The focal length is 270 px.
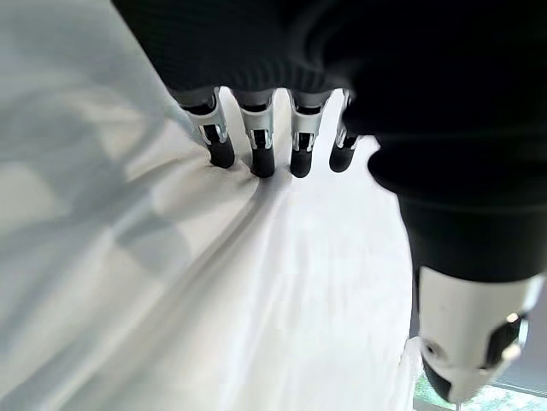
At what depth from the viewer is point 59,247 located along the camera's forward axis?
0.086 metres

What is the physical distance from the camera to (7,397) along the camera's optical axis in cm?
7.3

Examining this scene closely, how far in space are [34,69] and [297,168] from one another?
0.126m

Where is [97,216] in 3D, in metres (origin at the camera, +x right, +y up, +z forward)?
(-0.065, 0.002, 0.095)

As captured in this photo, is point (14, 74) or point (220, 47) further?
point (14, 74)

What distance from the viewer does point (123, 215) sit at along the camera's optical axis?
0.329 feet

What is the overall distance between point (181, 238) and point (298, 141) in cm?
7.8

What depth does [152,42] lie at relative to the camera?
0.205 ft

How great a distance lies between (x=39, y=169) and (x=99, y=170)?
1.7 cm

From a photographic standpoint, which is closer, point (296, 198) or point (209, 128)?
point (209, 128)

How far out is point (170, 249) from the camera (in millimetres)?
108

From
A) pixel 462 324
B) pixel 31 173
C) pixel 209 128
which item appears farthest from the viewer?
pixel 209 128

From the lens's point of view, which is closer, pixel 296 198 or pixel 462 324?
pixel 462 324

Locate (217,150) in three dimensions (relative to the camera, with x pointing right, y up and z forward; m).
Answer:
(-0.033, 0.037, 0.140)

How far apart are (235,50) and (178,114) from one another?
0.075m

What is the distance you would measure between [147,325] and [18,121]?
8.3 cm

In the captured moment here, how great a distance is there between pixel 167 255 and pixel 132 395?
0.048 metres

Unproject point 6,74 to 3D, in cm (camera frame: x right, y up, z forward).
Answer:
(-9.2, 5.0, 8.8)

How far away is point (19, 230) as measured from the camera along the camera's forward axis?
3.20 inches

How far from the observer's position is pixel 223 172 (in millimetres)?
153

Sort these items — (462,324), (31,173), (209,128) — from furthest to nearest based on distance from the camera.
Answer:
(209,128) → (31,173) → (462,324)

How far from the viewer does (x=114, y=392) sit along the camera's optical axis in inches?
3.50

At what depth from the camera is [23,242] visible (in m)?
0.081
